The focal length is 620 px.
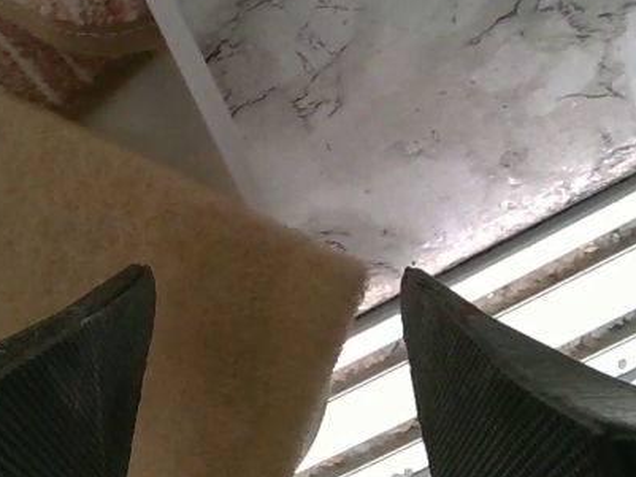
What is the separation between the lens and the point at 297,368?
162 mm

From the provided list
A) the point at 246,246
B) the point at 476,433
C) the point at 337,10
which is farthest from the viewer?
the point at 337,10

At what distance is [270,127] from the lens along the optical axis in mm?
207

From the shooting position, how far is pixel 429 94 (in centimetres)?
20.5

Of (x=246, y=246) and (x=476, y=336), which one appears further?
(x=246, y=246)

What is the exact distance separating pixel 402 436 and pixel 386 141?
11.0 centimetres

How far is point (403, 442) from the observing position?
23.7 cm

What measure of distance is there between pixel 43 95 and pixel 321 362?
130 mm

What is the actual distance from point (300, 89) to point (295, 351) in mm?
89

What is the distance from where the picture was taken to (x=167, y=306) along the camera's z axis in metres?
0.169

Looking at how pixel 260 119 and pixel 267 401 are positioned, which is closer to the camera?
pixel 267 401

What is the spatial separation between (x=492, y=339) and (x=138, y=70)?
0.504 ft

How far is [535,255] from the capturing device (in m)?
0.217

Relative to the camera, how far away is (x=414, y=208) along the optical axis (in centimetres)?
21.3

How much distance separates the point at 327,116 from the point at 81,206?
0.084 metres

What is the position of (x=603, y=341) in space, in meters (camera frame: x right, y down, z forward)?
(0.100, 0.036, 0.224)

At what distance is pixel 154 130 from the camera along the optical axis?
0.681 ft

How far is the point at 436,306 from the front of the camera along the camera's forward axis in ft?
0.384

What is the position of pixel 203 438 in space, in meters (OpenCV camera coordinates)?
(-0.031, 0.055, 0.172)

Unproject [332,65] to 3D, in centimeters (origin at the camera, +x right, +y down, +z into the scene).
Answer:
(0.5, -5.7, 20.2)

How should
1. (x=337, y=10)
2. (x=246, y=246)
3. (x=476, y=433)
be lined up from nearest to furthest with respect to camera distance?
(x=476, y=433) < (x=246, y=246) < (x=337, y=10)

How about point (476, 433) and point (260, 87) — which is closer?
point (476, 433)

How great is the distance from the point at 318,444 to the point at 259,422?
0.252 ft
